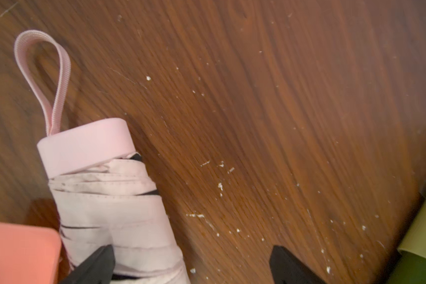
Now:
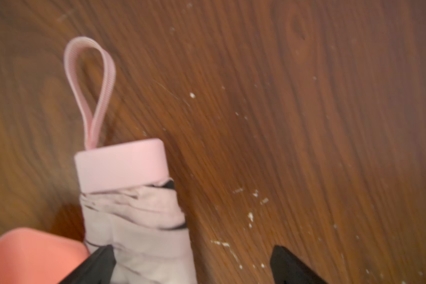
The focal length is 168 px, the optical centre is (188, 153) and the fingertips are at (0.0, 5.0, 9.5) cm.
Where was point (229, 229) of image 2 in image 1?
[202, 201]
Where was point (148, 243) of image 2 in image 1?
[125, 211]
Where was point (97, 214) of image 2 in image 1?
[68, 195]
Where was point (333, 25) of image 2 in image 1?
[270, 2]
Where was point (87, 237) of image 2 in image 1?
[62, 221]
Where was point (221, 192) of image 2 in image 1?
[189, 167]
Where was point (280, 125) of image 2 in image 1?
[235, 98]
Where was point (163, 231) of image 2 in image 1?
[137, 196]
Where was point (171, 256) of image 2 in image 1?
[148, 218]
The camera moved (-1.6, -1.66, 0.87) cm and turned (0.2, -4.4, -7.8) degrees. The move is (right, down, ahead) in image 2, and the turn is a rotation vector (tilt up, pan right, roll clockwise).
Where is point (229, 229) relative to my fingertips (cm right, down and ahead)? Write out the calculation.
In image 1: (202, 201)
Lens distortion: small, but non-square pixels can throw off triangulation
Estimated depth: about 13.8 cm
Right of the camera: about 3.4 cm
Down from the camera: about 5.8 cm
From the fingertips = (right, down, depth) - fingertips = (3.4, 5.8, 13.8) - (0.0, 5.0, 9.5) = (3.4, 0.8, 4.3) cm
Would the fingertips close on that exact spot? no
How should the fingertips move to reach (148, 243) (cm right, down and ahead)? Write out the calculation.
In image 1: (125, 211)
Lens distortion: small
With the camera's turn undone = (125, 211) rotated by (-0.2, 4.4, 7.8) degrees = (132, 202)
Shift in y = 202 - 243 = -41 px
Pixels from centre = 202 - 153 = 49 px
Depth = (focal length * move down - pixels from centre * move ahead) / shift = (168 * (-1.66) - 49 * 0.87) / (-41) = (-278.88 - 42.63) / (-41) = -321.51 / (-41) = 7.8 cm
Right of the camera: about -1.8 cm
Down from the camera: about 3.9 cm
From the fingertips = (right, down, depth) - fingertips = (-1.8, 3.9, 7.8) - (0.0, 5.0, 9.5) = (-1.8, -1.1, -1.7) cm
Would the fingertips close on that exact spot? maybe
